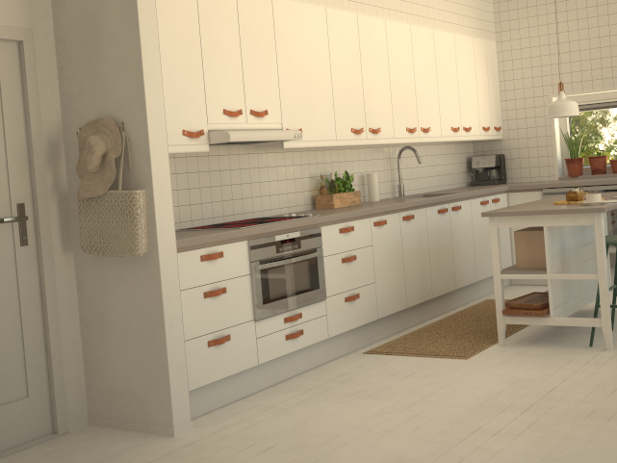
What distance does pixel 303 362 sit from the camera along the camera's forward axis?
5.23 metres

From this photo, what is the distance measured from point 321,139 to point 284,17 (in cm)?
84

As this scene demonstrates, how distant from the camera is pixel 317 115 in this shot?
224 inches

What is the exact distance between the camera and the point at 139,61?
409cm

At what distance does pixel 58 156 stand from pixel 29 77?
417 mm

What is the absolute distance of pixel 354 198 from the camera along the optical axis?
632cm

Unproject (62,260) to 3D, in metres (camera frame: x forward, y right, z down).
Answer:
(4.44, -1.24, 0.14)

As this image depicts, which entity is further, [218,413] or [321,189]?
[321,189]

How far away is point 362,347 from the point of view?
5.77 metres

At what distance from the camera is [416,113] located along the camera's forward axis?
6.82 metres

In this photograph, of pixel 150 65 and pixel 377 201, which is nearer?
pixel 150 65

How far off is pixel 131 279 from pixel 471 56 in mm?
4554

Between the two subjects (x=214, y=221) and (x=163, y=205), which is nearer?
(x=163, y=205)

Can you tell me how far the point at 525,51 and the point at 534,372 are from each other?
4.25 m

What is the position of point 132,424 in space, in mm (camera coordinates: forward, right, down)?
(4361, -867, 950)

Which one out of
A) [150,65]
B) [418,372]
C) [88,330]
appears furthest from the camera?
[418,372]

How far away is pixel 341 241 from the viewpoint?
5.49 meters

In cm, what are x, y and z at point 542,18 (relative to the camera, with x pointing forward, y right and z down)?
(789, 222, -202)

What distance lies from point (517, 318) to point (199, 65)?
8.19 feet

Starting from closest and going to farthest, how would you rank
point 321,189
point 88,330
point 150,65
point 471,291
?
1. point 150,65
2. point 88,330
3. point 321,189
4. point 471,291

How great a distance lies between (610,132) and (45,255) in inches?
216

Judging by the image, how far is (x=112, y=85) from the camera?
4209 mm

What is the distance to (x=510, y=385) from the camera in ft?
14.8
